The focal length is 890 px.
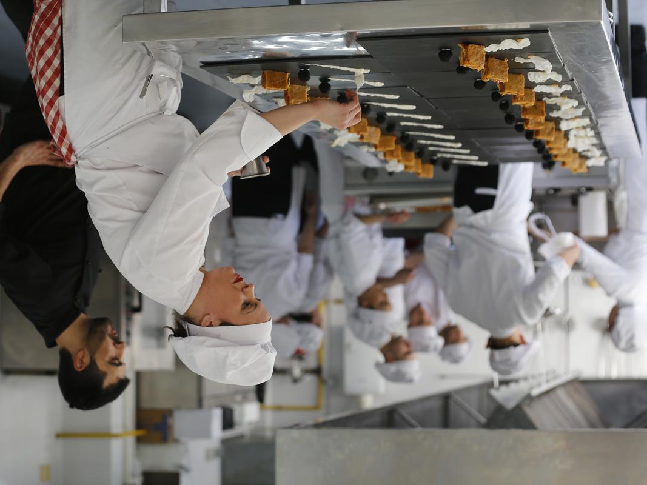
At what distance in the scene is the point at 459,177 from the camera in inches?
154

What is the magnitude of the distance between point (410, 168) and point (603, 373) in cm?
545

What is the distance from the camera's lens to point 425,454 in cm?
324

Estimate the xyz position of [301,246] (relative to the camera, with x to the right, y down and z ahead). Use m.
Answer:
(-0.13, 0.02, 5.06)

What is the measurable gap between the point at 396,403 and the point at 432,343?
119 centimetres

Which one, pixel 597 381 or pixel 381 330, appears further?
pixel 597 381

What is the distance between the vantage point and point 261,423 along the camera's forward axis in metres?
8.88

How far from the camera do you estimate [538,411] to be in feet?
16.3

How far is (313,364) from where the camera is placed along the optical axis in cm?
881

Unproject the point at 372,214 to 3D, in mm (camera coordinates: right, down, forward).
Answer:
(261, -149, 4782)

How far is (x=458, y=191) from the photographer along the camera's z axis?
3945mm

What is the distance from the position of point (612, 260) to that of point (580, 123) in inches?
83.9

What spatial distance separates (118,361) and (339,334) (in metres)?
5.87

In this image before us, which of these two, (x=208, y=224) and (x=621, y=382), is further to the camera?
(x=621, y=382)

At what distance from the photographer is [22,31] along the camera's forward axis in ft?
8.02

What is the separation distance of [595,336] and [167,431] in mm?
4078

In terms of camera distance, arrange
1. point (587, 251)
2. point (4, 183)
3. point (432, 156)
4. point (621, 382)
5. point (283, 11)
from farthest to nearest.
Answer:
point (621, 382) > point (587, 251) > point (432, 156) > point (4, 183) > point (283, 11)

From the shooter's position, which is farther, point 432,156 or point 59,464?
point 59,464

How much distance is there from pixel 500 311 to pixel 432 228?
147 centimetres

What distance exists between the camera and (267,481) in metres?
7.48

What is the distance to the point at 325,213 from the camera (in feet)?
15.4

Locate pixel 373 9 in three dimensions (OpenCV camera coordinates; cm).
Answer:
(10, -46, 177)

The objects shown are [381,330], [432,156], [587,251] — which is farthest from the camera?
[381,330]
